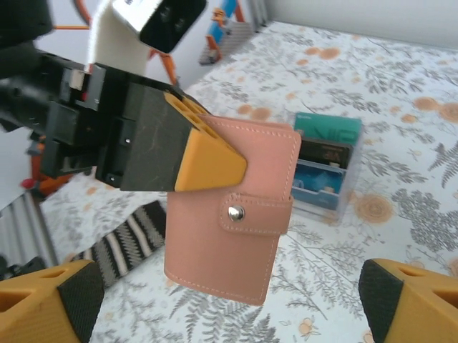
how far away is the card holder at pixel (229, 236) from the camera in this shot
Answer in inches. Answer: 6.7 inches
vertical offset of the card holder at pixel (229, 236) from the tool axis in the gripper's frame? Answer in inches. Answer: down 1.5 inches
